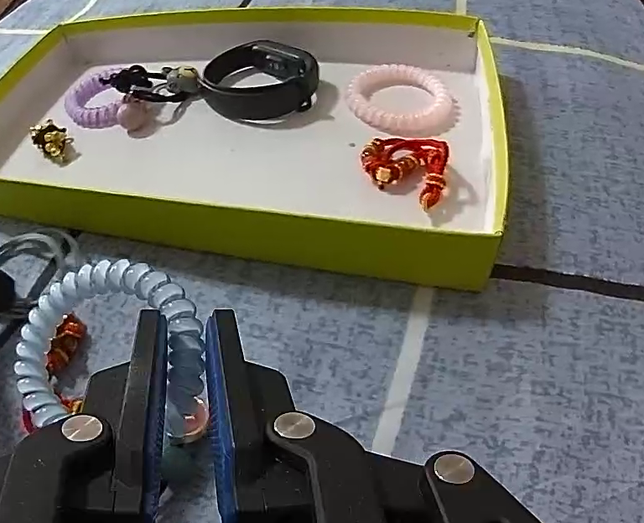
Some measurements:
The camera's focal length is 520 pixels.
Is the spot at pixel <426, 240> or is the spot at pixel <285, 441> the farther one from the camera?
A: the spot at pixel <426, 240>
B: the spot at pixel <285, 441>
A
What's the z-distance of the spot at pixel <93, 425> from the camera?
A: 7 centimeters
B: 4 centimeters
A
What's the difference between how far the spot at pixel <505, 97> is and how far the spot at pixel <464, 469> is from the camera?
A: 11 centimeters
B: 18 centimeters
B
